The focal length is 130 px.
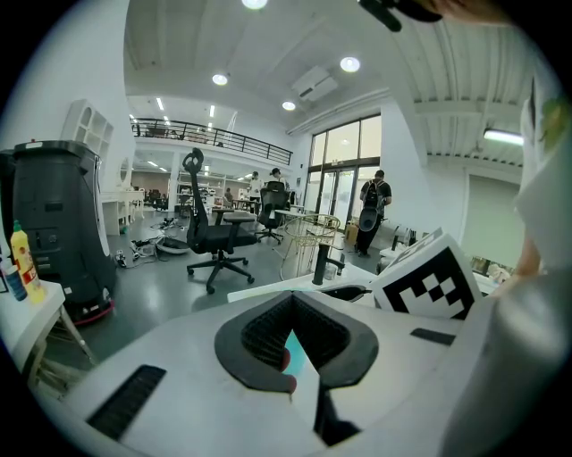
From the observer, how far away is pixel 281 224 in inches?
92.02

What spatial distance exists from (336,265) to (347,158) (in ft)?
16.466

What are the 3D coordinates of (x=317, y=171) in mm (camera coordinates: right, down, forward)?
(1228, -2334, 5376)

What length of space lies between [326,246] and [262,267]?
1204 millimetres

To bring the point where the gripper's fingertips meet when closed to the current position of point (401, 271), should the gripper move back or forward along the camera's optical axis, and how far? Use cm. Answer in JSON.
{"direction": "back", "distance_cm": 4.0}

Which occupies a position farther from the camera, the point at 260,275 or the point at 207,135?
the point at 207,135

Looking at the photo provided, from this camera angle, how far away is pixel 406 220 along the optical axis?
2.689 metres

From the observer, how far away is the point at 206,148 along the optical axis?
413.4 centimetres

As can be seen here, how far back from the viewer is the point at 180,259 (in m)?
1.288

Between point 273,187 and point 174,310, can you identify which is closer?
point 174,310

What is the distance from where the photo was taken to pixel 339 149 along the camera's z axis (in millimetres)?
4554

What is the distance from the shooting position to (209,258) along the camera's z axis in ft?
4.863

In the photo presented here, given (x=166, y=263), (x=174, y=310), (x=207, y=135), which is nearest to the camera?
(x=174, y=310)

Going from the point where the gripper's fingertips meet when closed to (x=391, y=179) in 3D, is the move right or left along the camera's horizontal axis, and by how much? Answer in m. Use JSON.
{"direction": "right", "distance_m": 2.708}

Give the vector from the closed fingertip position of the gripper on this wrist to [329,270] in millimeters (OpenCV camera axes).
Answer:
(185, 151, 497)

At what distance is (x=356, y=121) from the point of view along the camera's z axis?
152.60 inches

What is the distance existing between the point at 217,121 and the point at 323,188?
18.576ft

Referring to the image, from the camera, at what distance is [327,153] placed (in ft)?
16.378

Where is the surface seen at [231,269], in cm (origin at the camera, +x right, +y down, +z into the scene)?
(-53.4, 39.9, 118.8)

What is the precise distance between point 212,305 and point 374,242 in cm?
370.2

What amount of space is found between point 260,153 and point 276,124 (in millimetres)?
1789

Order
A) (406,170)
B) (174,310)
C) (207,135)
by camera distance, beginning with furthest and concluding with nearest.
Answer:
(207,135), (406,170), (174,310)

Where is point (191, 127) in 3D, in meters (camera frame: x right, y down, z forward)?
(-3.829, -3.966, 3.914)

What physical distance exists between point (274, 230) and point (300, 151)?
4522mm

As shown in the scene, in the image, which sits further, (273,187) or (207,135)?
(207,135)

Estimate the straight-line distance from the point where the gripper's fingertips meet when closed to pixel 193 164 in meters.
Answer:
1.063

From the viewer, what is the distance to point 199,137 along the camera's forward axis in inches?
165.17
